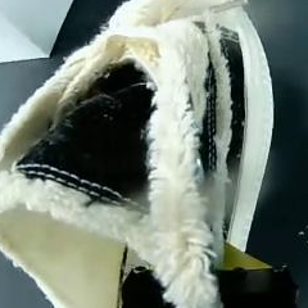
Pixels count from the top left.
**Question:** What's the length of the vector from the point at [305, 302] to the point at [35, 51] in inches?
**Answer:** about 15.4 inches

**Question:** Give me the depth of the point at [258, 229]. Measure in inches.
**Answer:** about 8.0 inches

**Question:** What's the distance from my viewpoint to the point at [254, 223] in inches?
**Answer:** about 8.1 inches

**Question:** For this image, is the point at [282, 0] less than 3.7 inches away from the camera?
**Answer:** no

**Question:** Is the point at [0, 89] or the point at [305, 152] the nearer one?
**Answer:** the point at [305, 152]

